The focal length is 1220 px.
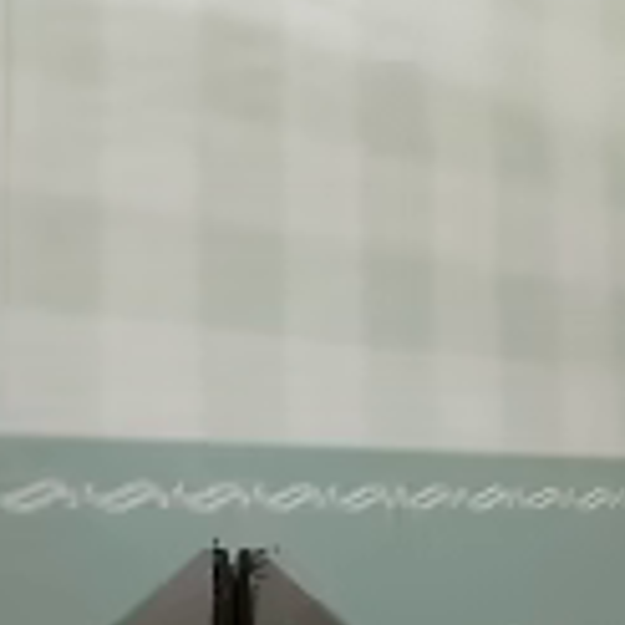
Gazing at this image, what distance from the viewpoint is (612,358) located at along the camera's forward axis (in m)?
0.578

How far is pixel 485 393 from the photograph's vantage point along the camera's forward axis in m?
0.520

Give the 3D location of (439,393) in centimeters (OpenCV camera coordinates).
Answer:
(5.2, 3.4, 50.4)

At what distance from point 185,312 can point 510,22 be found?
0.777ft

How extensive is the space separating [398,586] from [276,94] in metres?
0.197

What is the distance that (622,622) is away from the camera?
1.795 ft

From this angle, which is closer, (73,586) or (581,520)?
(73,586)

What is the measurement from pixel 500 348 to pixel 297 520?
13.6 centimetres

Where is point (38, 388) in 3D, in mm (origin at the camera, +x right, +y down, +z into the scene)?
(-89, 25, 391)

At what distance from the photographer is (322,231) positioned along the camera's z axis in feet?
1.572

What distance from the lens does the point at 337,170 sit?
490mm

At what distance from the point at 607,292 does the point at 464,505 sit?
0.143 m

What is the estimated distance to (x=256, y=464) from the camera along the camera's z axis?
0.440 meters

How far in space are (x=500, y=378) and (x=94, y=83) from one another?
21.5cm

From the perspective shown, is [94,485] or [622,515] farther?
[622,515]

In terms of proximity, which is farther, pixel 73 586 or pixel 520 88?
pixel 520 88

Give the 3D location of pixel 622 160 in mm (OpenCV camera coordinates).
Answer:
(150, -74, 609)

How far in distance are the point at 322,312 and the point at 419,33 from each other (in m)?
0.140

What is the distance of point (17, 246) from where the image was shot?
0.396 m

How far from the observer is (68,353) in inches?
15.77

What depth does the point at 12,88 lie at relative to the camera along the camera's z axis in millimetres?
405
